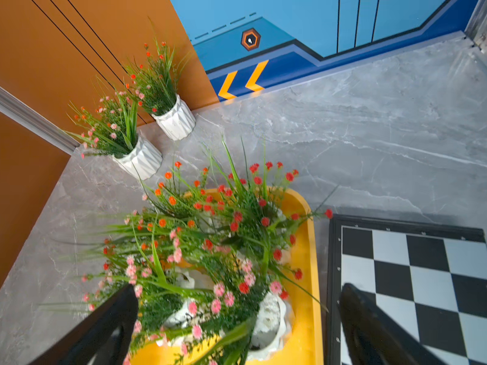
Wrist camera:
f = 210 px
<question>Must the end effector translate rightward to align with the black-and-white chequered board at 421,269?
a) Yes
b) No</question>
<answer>a) Yes</answer>
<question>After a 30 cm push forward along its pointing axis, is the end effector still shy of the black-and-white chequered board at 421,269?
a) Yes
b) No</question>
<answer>b) No</answer>
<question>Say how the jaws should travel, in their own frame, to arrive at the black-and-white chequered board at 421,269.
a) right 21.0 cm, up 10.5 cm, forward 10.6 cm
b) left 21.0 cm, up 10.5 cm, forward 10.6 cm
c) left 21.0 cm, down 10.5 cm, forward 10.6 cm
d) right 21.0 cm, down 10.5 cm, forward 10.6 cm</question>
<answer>d) right 21.0 cm, down 10.5 cm, forward 10.6 cm</answer>
